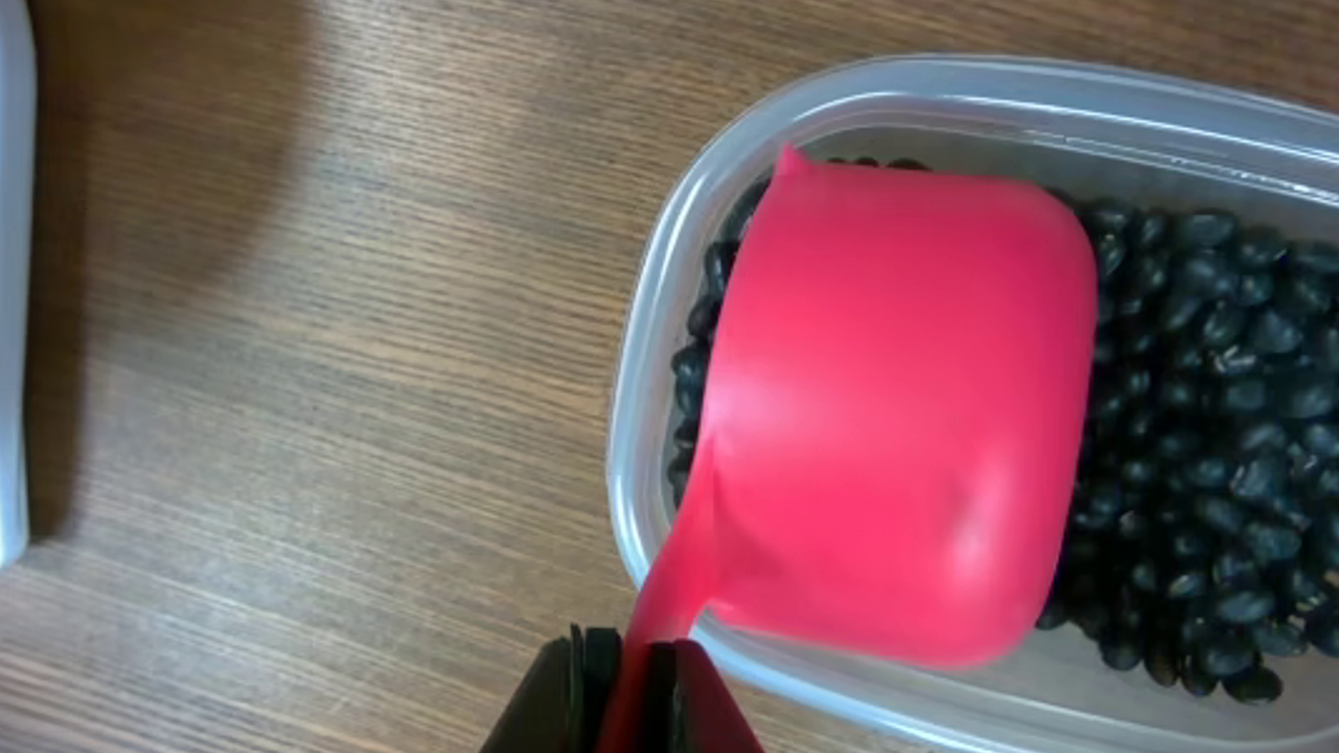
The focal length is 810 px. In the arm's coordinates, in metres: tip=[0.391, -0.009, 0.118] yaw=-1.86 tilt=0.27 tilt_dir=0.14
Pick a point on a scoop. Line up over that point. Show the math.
Scoop: pixel (864, 539)
Going straight down, the gripper lands at: (622, 681)
Gap right in the picture ≈ 0.033 m
Gap up in the picture ≈ 0.006 m
Picture right, in the arm's axes = (cos(yaw), sin(yaw)) = (cos(-1.86), sin(-1.86)) = (-0.285, -0.958)
Picture up, in the arm's axes = (-sin(yaw), cos(yaw)) = (0.958, -0.285)
Move = gap right × picture right + gap up × picture up = 0.033 × (-0.285, -0.958) + 0.006 × (0.958, -0.285) = (-0.004, -0.033) m
Goal = tip + move = (0.391, -0.009) + (-0.004, -0.033) = (0.387, -0.042) m
Distance to move = √((-0.004)² + (-0.033)²) = 0.033 m
Lined up to begin with (within 0.02 m)? 0.033 ≥ 0.02, so no
